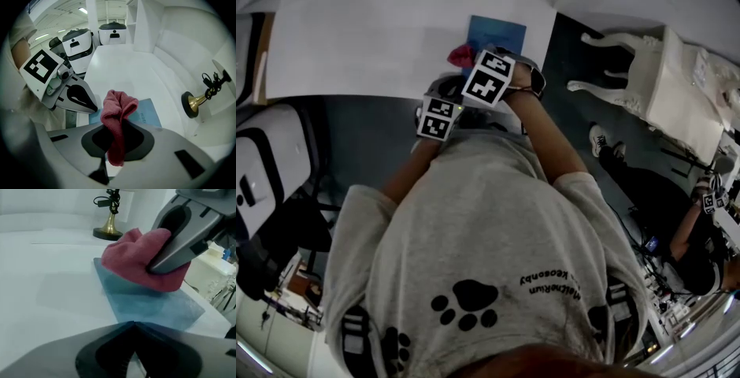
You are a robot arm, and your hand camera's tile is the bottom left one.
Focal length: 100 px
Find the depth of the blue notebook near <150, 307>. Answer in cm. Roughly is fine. The blue notebook near <150, 307> lies at roughly 15 cm from the camera.
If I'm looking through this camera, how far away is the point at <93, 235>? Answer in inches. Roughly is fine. From the viewpoint of this photo, the point at <93, 235> is 15 in away.
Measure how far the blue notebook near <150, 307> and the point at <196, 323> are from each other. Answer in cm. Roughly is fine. The actual distance between the blue notebook near <150, 307> and the point at <196, 323> is close to 8 cm.
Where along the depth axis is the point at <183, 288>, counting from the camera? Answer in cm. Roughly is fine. Relative to the camera, the point at <183, 288> sits at a depth of 21 cm.
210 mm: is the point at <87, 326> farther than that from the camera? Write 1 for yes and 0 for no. 0
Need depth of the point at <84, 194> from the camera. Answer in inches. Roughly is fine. The point at <84, 194> sits 15 in from the camera.
